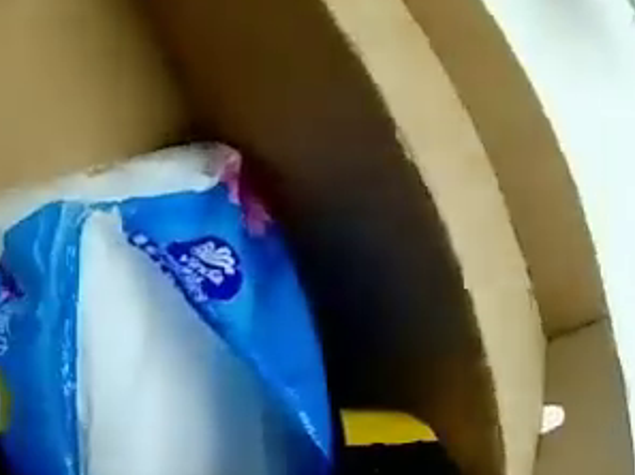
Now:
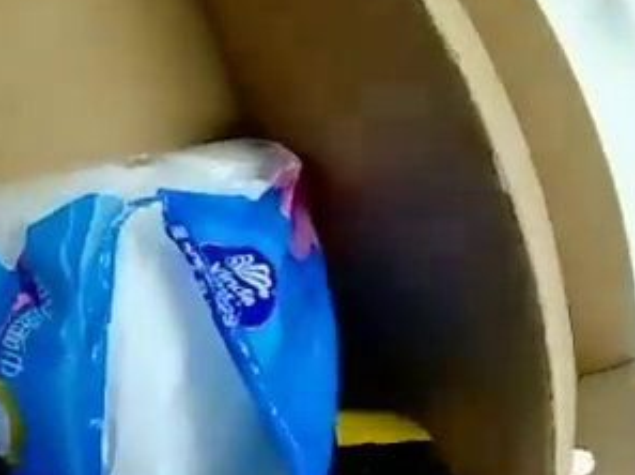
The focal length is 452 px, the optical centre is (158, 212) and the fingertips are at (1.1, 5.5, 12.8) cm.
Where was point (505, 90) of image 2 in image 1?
[451, 82]
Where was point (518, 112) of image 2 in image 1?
[463, 98]
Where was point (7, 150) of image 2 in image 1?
out of view
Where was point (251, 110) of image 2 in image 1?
[201, 113]
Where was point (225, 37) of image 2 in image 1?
[175, 49]
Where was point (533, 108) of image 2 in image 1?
[479, 93]
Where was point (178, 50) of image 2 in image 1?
[132, 65]
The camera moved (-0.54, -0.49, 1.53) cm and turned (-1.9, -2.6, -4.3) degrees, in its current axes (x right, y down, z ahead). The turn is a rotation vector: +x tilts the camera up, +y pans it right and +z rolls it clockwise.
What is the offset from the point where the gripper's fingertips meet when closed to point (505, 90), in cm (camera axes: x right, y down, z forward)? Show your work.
Match in image 1: (451, 82)
Lens distortion: too large to triangulate
Estimated depth ≈ 15.8 cm
Right of the camera ≈ 16.1 cm
Down from the camera ≈ -5.7 cm
Offset = (right, down, depth) − fingertips = (16.1, -5.7, 15.8) − (1.1, 5.5, 12.8) = (15.0, -11.2, 3.0) cm
If I closed now, would that point be between the fingertips? no
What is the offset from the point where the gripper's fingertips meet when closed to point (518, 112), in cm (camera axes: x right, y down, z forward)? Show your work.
Match in image 1: (463, 98)
Lens distortion: too large to triangulate
Estimated depth ≈ 15.5 cm
Right of the camera ≈ 16.6 cm
Down from the camera ≈ -4.6 cm
Offset = (right, down, depth) − fingertips = (16.6, -4.6, 15.5) − (1.1, 5.5, 12.8) = (15.5, -10.1, 2.7) cm
If I closed now, would that point be between the fingertips? no
